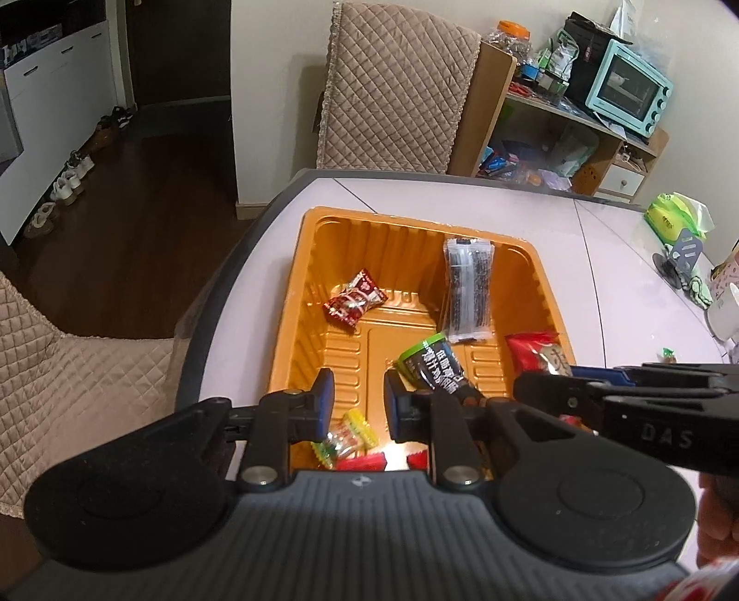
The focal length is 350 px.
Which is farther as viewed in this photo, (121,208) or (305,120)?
(121,208)

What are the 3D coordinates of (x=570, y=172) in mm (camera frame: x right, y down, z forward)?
(840, -480, 1131)

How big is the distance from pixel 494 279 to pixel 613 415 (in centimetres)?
22.4

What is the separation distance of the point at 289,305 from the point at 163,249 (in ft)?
4.334

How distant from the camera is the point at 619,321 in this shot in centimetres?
35.3

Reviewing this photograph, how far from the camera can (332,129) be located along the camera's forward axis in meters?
0.941

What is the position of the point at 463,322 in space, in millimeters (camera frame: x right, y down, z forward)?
(89, 26, 286)

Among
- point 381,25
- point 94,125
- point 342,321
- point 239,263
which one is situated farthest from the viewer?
point 94,125

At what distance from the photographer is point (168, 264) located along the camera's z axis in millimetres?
1226

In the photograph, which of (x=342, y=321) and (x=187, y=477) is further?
(x=342, y=321)

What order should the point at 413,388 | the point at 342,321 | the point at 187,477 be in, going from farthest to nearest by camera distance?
the point at 342,321
the point at 413,388
the point at 187,477

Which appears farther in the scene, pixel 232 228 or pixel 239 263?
pixel 232 228

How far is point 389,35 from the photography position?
757 mm

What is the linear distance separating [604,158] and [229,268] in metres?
1.350

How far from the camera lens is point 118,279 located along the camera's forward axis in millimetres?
1141

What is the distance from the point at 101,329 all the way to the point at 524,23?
1.922 metres

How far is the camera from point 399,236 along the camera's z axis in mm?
290

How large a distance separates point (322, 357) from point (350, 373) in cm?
2.6

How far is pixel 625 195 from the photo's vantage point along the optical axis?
110.7cm

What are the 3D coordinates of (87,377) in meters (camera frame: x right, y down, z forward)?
(-0.540, 0.168, 0.508)

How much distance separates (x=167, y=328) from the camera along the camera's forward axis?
1.061m

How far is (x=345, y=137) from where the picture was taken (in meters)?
0.968

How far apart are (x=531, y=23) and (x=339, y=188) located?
1.171 m
